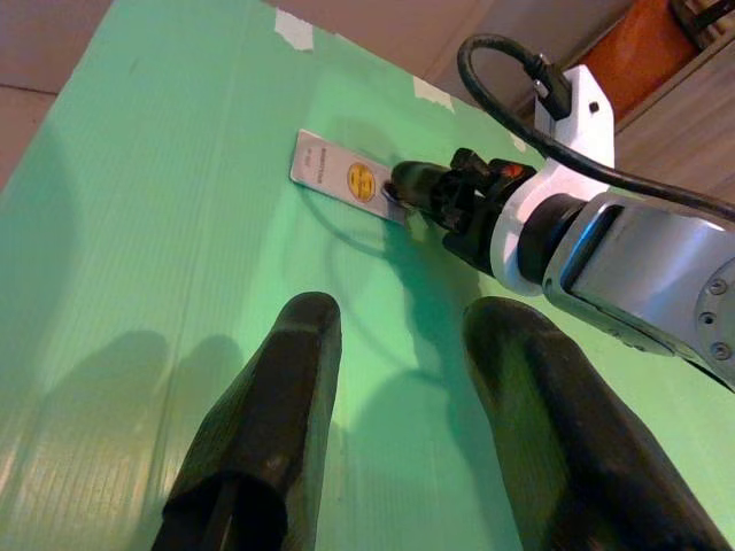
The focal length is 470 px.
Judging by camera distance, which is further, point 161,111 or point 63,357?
point 161,111

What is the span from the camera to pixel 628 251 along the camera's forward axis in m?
0.181

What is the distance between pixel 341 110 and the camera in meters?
0.326

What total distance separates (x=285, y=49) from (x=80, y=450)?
0.931 ft

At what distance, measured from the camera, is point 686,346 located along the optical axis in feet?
0.552

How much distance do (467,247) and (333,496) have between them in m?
0.143

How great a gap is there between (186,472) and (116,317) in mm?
137

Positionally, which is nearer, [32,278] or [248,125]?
[32,278]

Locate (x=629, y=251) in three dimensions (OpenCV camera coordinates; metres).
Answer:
(0.100, -0.009, 0.181)

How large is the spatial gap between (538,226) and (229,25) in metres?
0.244

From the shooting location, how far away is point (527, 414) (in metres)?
0.071

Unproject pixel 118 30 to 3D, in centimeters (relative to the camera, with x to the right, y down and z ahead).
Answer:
(-14.1, -13.7, 25.8)

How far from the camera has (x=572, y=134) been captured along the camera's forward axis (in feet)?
0.735

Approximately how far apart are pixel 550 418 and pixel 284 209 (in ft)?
0.680

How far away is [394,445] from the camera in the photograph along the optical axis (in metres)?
0.211

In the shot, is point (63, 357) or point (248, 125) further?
point (248, 125)

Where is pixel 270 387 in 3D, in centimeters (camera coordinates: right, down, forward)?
(-1.4, 1.6, 6.5)

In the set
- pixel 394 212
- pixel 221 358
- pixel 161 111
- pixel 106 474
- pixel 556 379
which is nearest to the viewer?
pixel 556 379

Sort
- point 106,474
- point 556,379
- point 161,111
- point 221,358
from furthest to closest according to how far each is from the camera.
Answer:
point 161,111 > point 221,358 > point 106,474 > point 556,379

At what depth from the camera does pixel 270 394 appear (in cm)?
6.4

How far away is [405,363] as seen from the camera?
0.240 meters

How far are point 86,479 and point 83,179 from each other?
0.123 m

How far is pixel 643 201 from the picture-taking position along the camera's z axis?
7.25 inches
